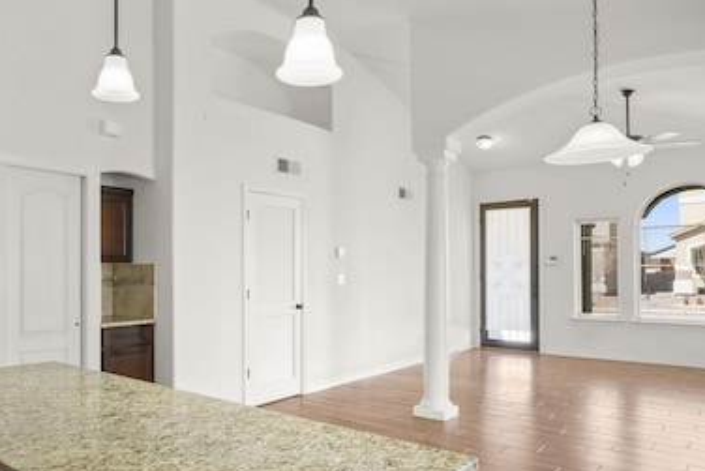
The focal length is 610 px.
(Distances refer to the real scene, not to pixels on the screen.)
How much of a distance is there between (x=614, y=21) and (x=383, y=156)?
3.51m

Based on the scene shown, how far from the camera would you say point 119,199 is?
5.14m

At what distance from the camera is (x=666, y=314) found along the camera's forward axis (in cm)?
953

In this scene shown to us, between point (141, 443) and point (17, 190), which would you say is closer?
point (141, 443)

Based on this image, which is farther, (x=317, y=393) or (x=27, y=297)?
(x=317, y=393)

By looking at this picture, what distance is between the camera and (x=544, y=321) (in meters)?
10.3

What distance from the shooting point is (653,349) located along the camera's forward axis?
9.47 meters

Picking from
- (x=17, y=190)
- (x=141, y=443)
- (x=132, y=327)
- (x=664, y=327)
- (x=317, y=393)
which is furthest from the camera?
(x=664, y=327)

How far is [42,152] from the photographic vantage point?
4294 mm

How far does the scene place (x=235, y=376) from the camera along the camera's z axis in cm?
568

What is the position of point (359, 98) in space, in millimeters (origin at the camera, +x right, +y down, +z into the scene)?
(40, -1634, 7617)

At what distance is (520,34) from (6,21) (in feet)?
13.1

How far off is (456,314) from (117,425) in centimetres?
924

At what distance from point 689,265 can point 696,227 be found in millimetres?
533

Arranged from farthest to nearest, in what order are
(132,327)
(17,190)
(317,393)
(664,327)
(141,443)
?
(664,327) > (317,393) > (132,327) > (17,190) > (141,443)

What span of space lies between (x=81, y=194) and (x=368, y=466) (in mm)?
3944

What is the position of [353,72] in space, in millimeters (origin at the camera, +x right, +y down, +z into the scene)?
(-28, -1923, 7522)

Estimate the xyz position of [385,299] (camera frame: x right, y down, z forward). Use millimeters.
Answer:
(401, 854, 8187)

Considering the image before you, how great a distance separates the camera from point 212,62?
614 centimetres

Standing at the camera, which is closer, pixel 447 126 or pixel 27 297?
pixel 27 297

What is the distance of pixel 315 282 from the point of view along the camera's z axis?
6.82m

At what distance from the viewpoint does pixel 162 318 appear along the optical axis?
5094 mm

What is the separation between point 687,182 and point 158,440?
9.39 meters
